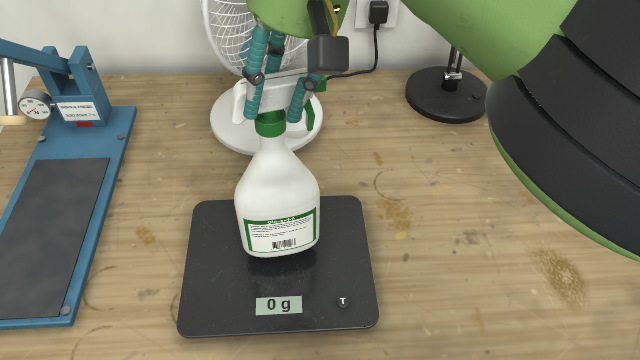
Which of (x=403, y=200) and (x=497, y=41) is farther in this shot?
(x=403, y=200)

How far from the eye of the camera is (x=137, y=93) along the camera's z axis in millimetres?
915

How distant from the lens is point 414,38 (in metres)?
0.96

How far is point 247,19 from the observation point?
2.388ft

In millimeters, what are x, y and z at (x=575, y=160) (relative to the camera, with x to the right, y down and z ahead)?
(66, -5, 119)

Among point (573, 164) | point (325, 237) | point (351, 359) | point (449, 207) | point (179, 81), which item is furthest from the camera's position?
point (179, 81)

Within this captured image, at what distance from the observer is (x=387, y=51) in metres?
0.98

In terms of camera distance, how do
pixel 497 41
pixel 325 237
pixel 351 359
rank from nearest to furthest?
pixel 497 41
pixel 351 359
pixel 325 237

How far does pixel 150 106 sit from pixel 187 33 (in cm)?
16.5

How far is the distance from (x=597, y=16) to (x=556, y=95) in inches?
0.81

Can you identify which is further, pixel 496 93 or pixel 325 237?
pixel 325 237

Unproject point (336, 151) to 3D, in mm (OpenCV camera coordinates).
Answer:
(29, -51, 820)

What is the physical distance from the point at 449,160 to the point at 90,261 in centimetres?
59.3

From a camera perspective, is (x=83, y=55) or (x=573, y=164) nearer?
(x=573, y=164)

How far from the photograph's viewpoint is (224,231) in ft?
2.23

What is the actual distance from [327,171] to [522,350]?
0.39 metres

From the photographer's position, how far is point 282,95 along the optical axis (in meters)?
0.45

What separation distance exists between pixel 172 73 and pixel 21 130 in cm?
29.6

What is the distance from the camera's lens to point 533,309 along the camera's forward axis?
0.63 m

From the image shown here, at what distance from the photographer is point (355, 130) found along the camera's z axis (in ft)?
2.81

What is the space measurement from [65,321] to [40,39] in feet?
1.97

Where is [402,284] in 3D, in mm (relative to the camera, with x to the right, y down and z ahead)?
(116, 147, 649)

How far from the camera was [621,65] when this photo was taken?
0.352 ft
